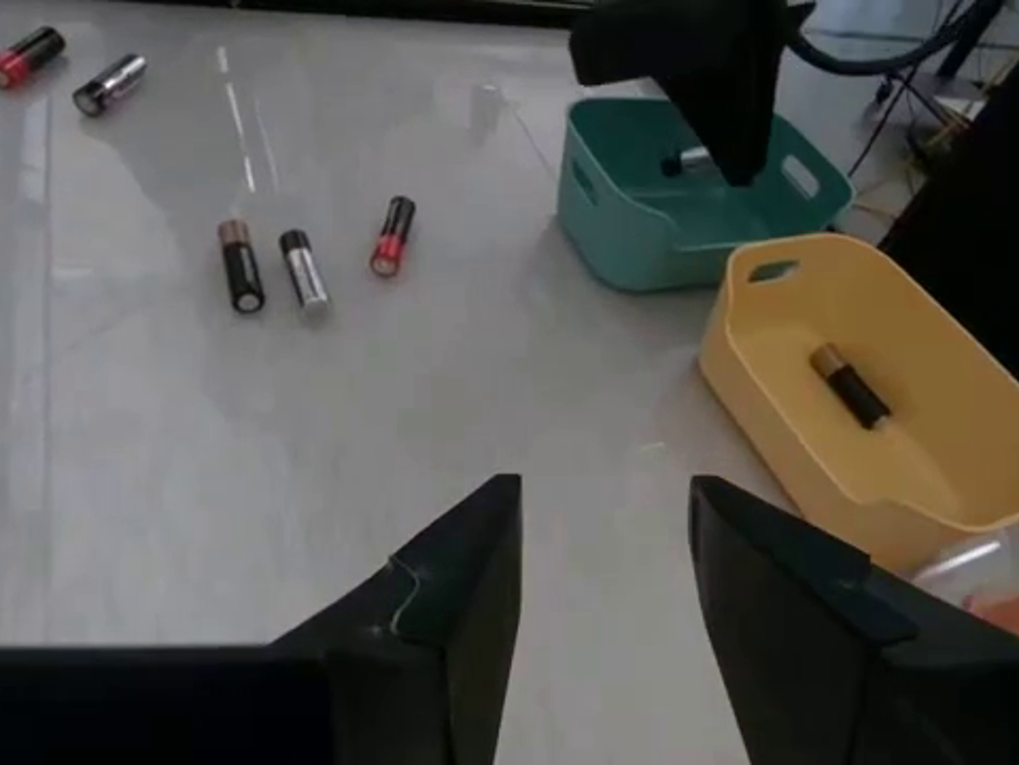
Q: Camera-frame coordinates of the battery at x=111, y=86 (x forward, y right, z up), in cm?
A: [36.5, -23.0, 16.3]
